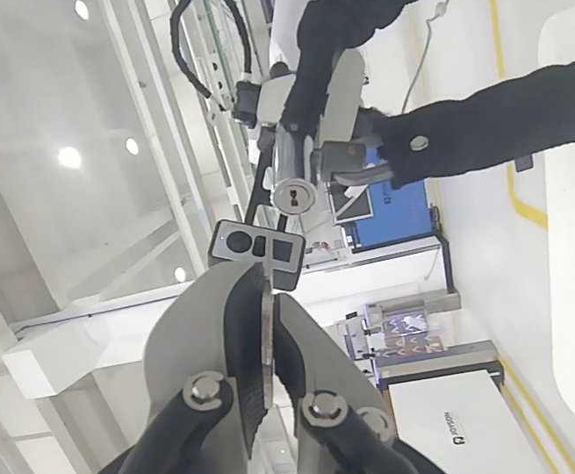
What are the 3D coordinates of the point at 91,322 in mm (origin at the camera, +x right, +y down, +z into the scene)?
(-2096, 906, 4311)

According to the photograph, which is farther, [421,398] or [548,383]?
[421,398]

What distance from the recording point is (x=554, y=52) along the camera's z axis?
565 millimetres

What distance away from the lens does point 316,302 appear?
16.270 feet

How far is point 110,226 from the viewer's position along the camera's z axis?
5.201 meters

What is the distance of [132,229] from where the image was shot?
18.088ft

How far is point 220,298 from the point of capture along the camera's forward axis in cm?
10.8

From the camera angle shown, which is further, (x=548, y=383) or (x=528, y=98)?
(x=548, y=383)

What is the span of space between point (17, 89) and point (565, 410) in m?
5.428

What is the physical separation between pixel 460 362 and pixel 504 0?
2.714 metres

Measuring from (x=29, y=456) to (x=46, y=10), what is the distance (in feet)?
15.754

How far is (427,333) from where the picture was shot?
15.695 feet

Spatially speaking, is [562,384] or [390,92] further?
[390,92]

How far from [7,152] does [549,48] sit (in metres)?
4.790

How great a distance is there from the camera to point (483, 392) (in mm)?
3456

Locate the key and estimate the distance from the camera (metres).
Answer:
(266, 332), 0.115 metres

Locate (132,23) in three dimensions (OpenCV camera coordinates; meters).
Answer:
(-1.849, -2.552, 5.222)

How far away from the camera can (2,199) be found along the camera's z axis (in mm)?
4118
